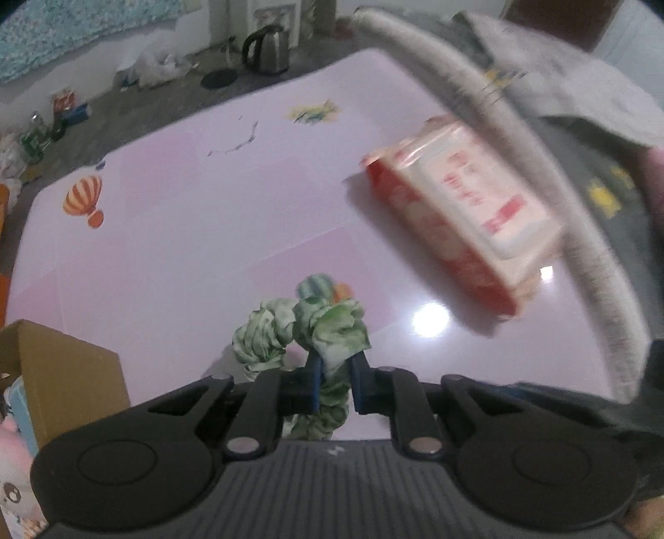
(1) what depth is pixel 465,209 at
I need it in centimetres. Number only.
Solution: 23.8
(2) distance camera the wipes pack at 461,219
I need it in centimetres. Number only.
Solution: 23.9
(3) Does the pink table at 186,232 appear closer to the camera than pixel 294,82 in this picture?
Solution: yep
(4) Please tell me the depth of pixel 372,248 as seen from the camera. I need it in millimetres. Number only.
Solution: 279
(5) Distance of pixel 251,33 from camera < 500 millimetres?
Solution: nope
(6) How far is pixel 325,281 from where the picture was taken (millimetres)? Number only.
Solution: 263
